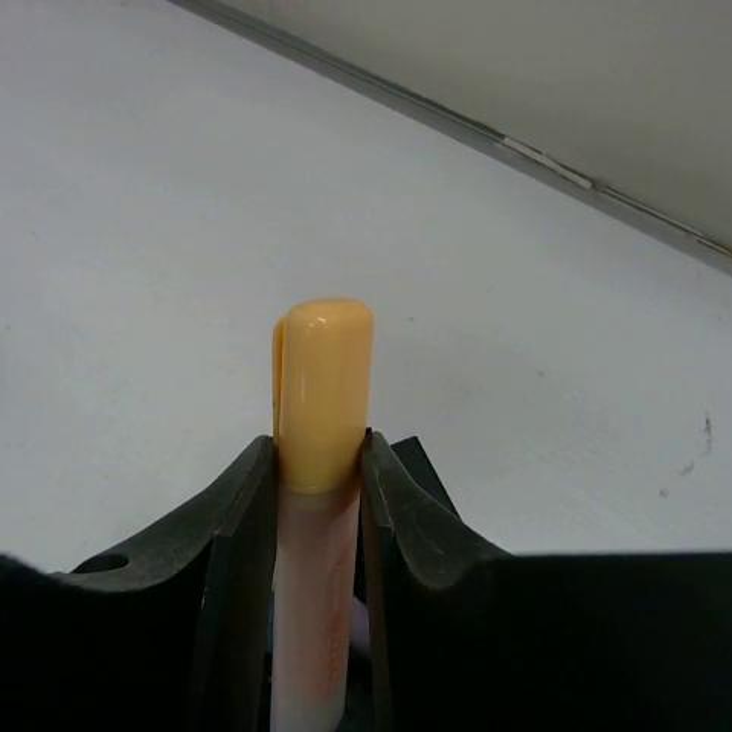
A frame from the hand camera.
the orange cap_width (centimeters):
2
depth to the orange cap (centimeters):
13
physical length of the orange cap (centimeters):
4
